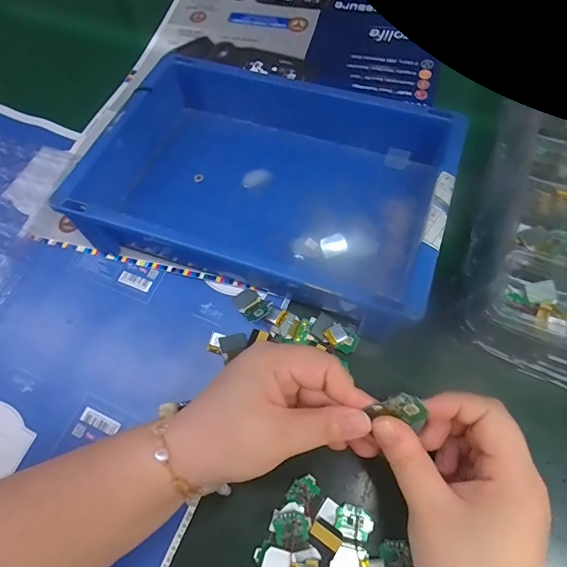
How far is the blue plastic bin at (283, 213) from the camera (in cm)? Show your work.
Edges: (57, 188), (431, 281)
Physical size ~ 35.6 cm
Size in the image = sqrt((431 - 57)**2 + (281 - 188)**2) = 385 px
Focal length ~ 390 px
Depth = focal length * physical size / size in the image = 390 * 35.6 / 385 = 36.1 cm
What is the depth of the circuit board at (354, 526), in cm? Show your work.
Edges: (354, 505), (354, 543)
Physical size ~ 2.6 cm
Size in the image = 543 - 505 = 38 px
Depth = focal length * physical size / size in the image = 390 * 2.6 / 38 = 26.7 cm
